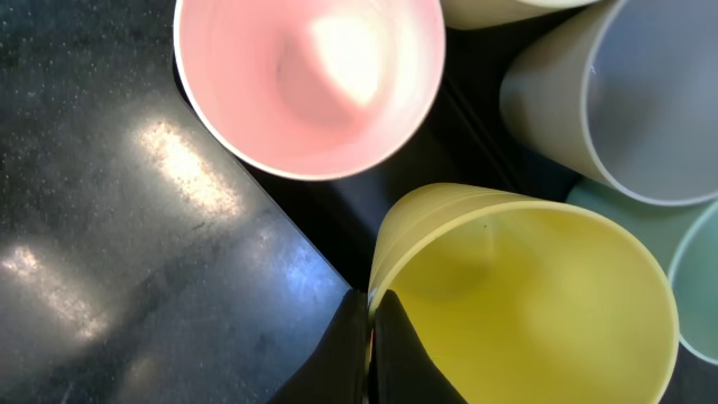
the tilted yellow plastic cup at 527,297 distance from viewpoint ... 13.8 centimetres
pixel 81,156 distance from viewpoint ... 18.3 centimetres
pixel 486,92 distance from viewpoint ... 18.2 centimetres
